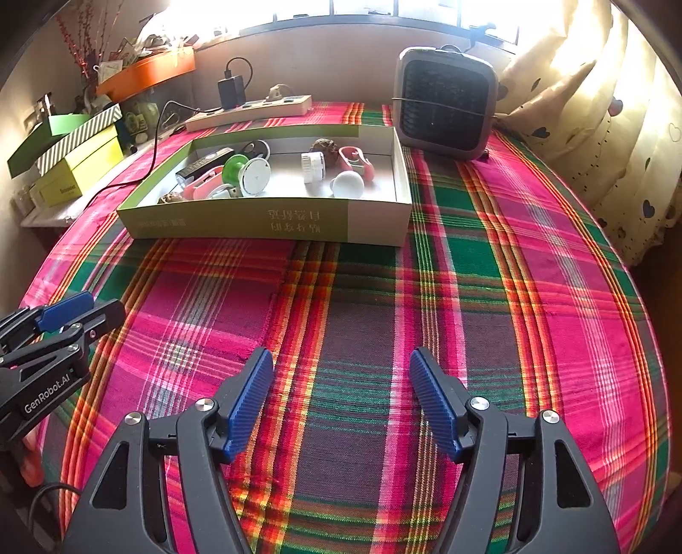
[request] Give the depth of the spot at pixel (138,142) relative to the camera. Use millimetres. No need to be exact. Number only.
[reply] 429
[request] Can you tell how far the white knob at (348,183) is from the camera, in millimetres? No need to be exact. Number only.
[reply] 184
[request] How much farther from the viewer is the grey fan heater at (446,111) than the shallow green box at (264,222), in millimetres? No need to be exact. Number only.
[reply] 56
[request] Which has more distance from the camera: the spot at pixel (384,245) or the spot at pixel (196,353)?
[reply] spot at pixel (384,245)
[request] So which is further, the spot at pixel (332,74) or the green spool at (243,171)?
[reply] spot at pixel (332,74)
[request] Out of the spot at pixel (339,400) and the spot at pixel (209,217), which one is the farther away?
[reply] spot at pixel (209,217)
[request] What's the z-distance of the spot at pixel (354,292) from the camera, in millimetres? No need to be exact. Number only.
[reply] 149
